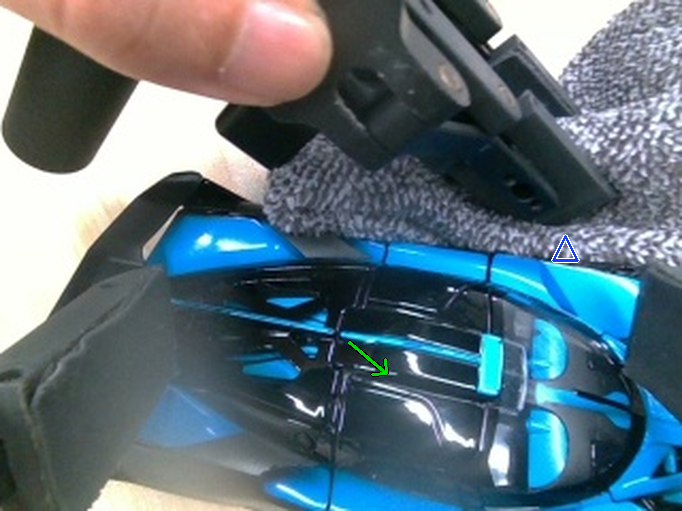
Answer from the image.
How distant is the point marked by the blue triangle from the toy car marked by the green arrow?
around 0.054 metres

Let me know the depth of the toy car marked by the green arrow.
around 0.085 metres

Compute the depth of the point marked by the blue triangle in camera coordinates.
around 0.106 metres

